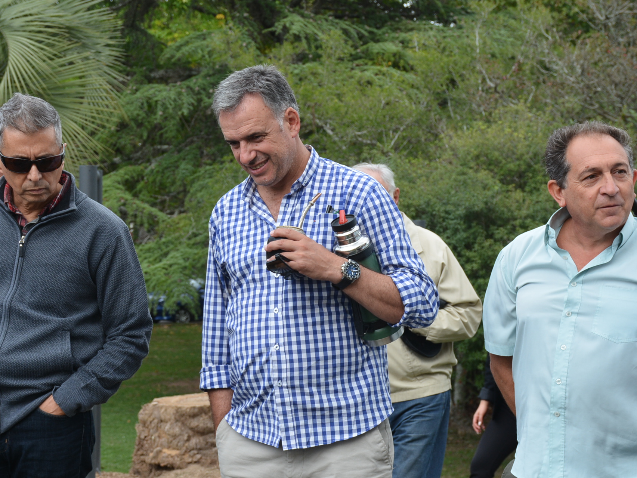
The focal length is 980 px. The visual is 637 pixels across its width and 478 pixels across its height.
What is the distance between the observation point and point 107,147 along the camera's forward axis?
1498 cm

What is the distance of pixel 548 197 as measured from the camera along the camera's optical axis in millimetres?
12222

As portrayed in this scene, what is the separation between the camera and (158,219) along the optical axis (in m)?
16.5

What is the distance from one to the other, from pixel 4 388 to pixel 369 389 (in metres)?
1.17

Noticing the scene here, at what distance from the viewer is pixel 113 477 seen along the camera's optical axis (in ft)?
33.6

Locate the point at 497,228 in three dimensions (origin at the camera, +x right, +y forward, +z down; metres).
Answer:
(2.23, 12.47, -0.13)

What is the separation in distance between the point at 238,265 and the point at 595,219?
115cm

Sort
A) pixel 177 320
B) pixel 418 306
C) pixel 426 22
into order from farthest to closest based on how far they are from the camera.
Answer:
pixel 177 320 → pixel 426 22 → pixel 418 306

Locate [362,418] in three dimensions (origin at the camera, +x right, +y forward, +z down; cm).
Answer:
(14, 308, 56)

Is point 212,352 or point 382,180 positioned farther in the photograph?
point 382,180

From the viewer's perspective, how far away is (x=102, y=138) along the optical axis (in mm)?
14735

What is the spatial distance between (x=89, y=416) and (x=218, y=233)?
0.76 m

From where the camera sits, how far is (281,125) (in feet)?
10.3

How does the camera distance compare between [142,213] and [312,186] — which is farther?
[142,213]

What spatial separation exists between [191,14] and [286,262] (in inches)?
729

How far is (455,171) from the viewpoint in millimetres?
12692

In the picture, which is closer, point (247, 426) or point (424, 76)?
point (247, 426)

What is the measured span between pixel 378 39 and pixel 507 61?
137 inches

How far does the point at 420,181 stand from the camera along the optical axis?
41.9 feet

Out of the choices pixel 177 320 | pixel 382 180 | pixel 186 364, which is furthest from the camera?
pixel 177 320

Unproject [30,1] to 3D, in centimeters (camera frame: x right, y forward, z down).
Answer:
(-283, 951, -234)

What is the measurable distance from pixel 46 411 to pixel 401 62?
15.1m

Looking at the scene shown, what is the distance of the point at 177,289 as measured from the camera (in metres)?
15.2
